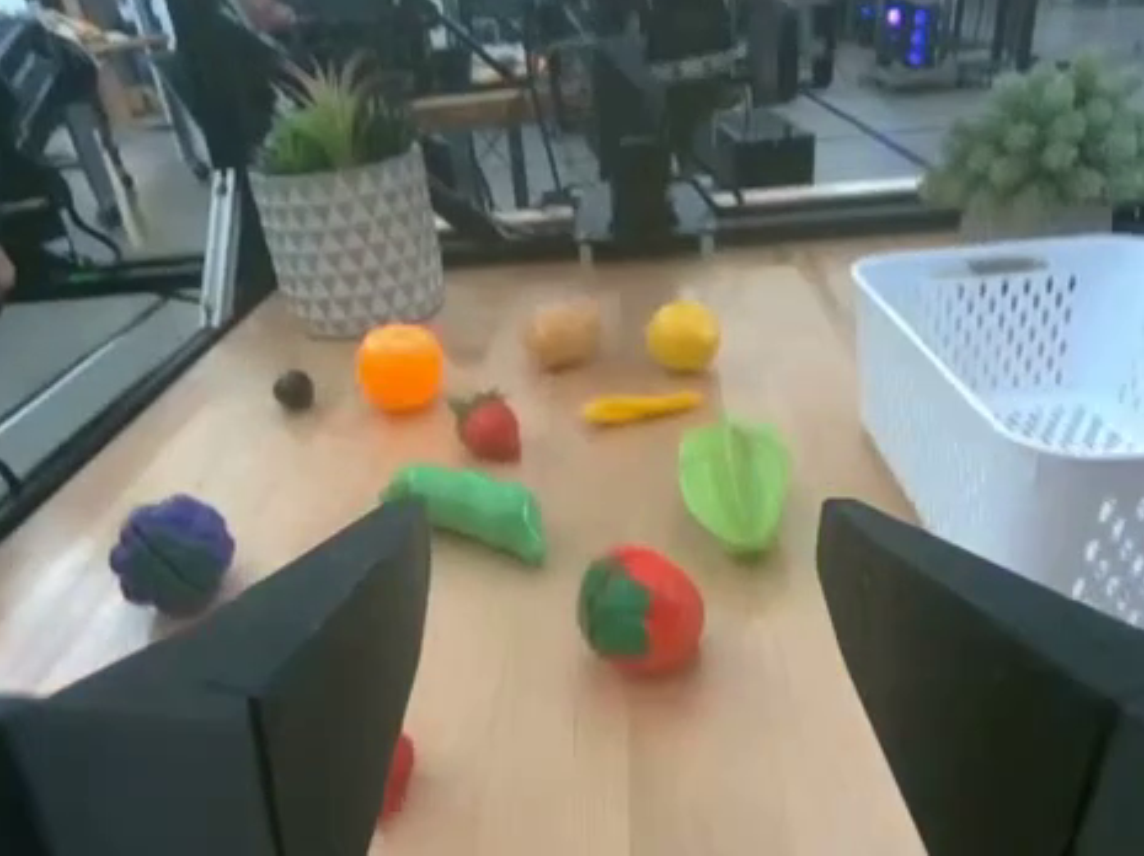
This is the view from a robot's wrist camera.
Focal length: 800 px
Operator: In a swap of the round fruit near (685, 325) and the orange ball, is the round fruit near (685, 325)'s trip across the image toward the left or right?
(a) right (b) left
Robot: (b) left
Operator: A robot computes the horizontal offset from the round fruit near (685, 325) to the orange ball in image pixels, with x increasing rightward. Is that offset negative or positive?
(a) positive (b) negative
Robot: (b) negative
